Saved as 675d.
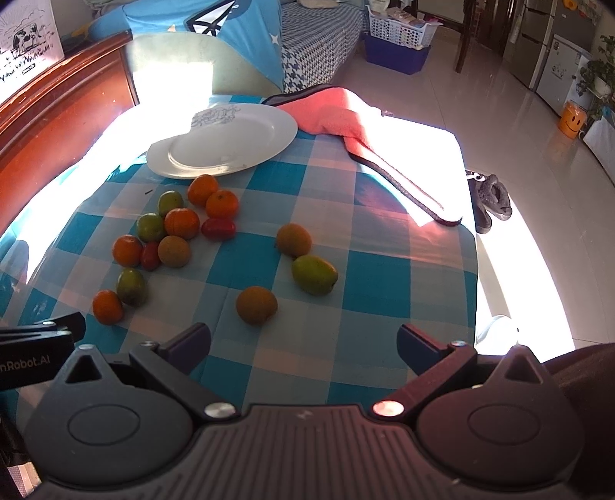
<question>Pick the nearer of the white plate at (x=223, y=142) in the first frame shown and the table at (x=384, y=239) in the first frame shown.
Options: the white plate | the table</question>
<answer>the table</answer>
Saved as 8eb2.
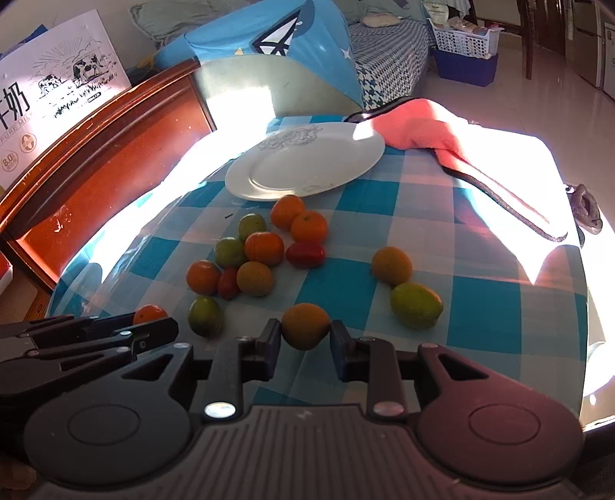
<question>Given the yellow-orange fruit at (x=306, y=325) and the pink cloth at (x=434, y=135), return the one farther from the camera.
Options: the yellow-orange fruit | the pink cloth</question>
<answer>the pink cloth</answer>
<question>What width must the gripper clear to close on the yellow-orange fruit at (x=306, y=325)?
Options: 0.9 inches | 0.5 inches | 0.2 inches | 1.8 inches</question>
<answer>0.9 inches</answer>
